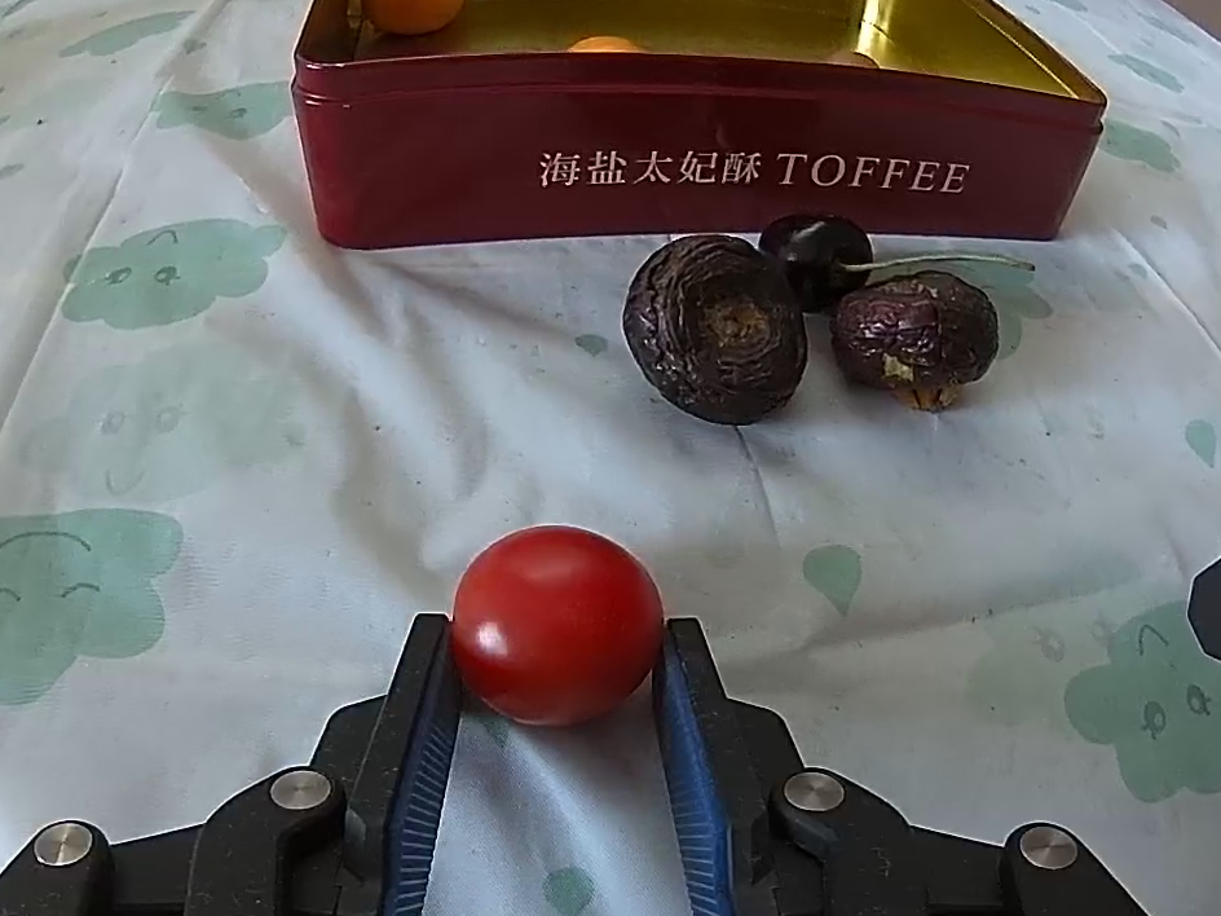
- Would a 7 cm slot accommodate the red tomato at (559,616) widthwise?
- yep
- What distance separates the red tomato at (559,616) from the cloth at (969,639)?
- The cloth at (969,639) lies at a distance from the red tomato at (559,616) of about 8.2 cm.
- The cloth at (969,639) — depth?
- From the lens, the cloth at (969,639) is about 13.1 cm away.
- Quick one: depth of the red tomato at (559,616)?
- In this image, the depth of the red tomato at (559,616) is roughly 10.6 cm.
